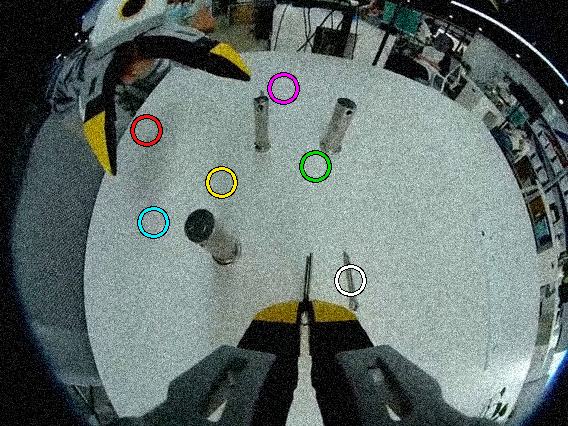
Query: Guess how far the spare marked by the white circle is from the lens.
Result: The camera is separated from the spare marked by the white circle by 15.1 cm.
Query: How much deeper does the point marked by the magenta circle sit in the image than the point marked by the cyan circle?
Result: The depth of the point marked by the magenta circle exceeds that of the point marked by the cyan circle by 9.7 cm.
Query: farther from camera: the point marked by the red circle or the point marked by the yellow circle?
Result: Measured from the camera, the farther of the point marked by the red circle and the point marked by the yellow circle is the point marked by the red circle.
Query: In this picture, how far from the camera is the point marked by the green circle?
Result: From the lens, the point marked by the green circle is about 19.7 cm away.
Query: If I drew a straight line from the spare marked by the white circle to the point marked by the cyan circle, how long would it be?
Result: A straight line from the spare marked by the white circle to the point marked by the cyan circle would be 19.9 cm long.
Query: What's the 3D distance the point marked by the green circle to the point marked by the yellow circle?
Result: The point marked by the green circle and the point marked by the yellow circle sit about 9.9 cm from each other.
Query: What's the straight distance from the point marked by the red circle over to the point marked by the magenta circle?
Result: The point marked by the magenta circle lies at a distance from the point marked by the red circle of about 22.5 cm.
